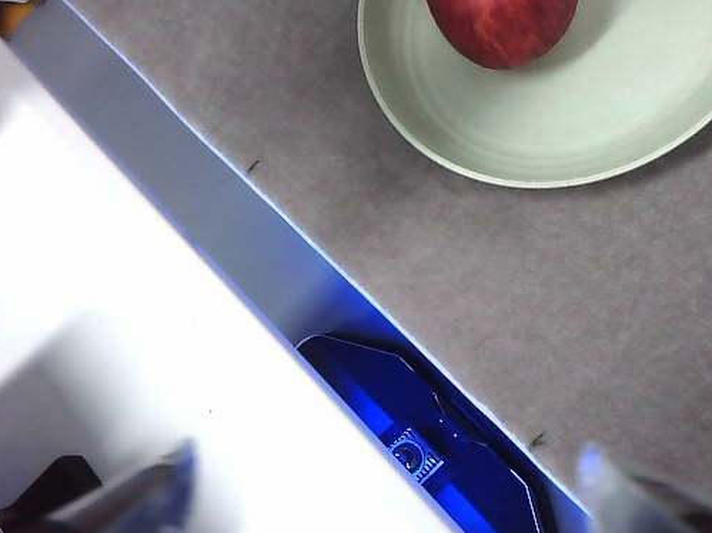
Would a gripper entering from the right border of the photo reach the pale green plate near (644, 69) sooner than one entering from the left border? Answer in JSON.
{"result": "yes"}
Is a left pan the correct fix for the pale green plate near (644, 69) being off-centre? Answer in JSON.
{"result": "no"}
Would someone who claims the red apple lies left of the image centre be mistaken? Answer in JSON.
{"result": "yes"}
Does a leftward nudge carry the red apple toward the centre or away from the centre of the image? Answer in JSON.
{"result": "toward the centre"}
